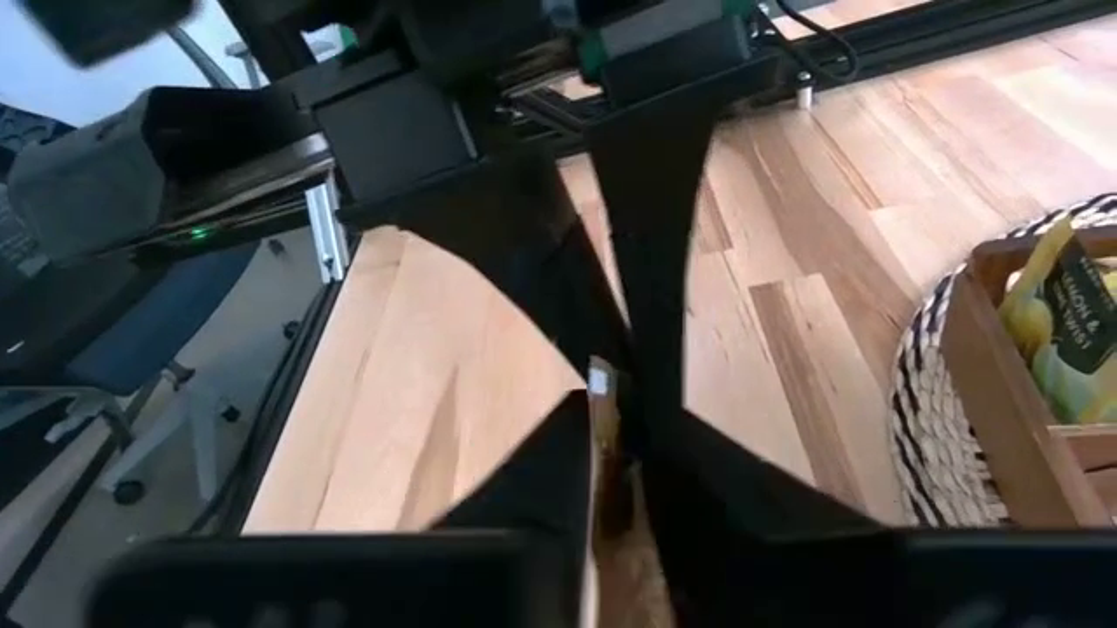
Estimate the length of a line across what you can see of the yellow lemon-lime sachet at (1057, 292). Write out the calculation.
Physical size ~ 7.0 cm
Opposite edges: (1057, 224), (1057, 419)
Size in the image = 419 - 224 = 195 px
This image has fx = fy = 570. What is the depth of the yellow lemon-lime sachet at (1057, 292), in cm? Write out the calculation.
Depth = focal length * physical size / size in the image = 570 * 7.0 / 195 = 20.5 cm
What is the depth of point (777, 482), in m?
0.069
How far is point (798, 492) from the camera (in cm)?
6.7
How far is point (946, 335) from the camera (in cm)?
26.9
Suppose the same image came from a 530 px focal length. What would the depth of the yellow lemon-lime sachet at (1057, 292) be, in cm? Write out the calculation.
Depth = focal length * physical size / size in the image = 530 * 7.0 / 195 = 19.0 cm
